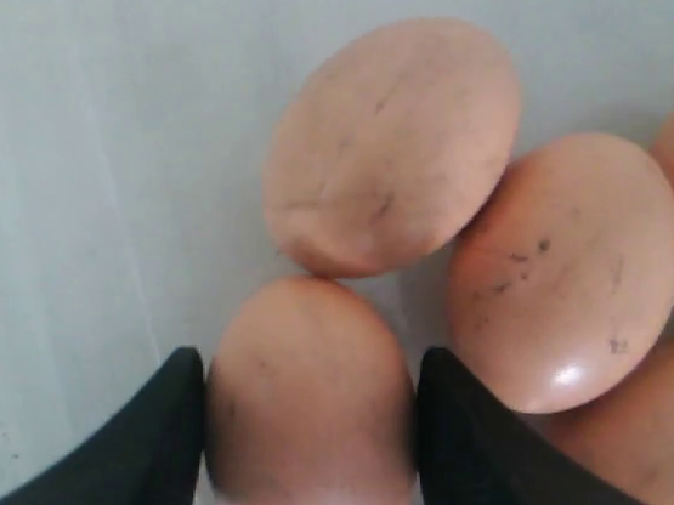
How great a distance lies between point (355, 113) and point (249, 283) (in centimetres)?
6.2

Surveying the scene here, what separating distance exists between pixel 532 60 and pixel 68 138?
11.6 cm

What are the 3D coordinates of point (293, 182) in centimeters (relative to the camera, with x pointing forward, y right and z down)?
(10.4, -0.8, -1.2)

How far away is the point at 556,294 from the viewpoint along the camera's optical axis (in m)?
0.11

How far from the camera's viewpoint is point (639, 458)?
116 millimetres

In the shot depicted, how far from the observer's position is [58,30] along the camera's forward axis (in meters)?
0.14

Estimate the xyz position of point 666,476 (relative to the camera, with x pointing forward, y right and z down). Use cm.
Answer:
(11.4, 6.0, 4.1)

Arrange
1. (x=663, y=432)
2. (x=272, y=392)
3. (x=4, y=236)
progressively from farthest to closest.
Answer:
(x=4, y=236) > (x=663, y=432) > (x=272, y=392)

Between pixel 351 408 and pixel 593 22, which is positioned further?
pixel 593 22

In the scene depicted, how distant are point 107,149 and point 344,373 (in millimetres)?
83

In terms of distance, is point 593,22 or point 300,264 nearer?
point 300,264

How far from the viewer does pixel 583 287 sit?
4.23 inches

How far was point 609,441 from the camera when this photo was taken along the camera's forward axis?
0.393 ft

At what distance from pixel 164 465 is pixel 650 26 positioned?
0.15 metres

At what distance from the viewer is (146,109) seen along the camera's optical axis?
5.57 inches

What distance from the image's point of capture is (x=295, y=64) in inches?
5.73

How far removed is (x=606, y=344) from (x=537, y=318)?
1.2 cm

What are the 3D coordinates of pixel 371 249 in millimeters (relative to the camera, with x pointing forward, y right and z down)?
(100, 6, -1)

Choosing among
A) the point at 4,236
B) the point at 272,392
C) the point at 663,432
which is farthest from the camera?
the point at 4,236

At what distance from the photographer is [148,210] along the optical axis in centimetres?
14.3

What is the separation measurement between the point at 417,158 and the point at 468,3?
75 millimetres

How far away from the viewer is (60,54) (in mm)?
138
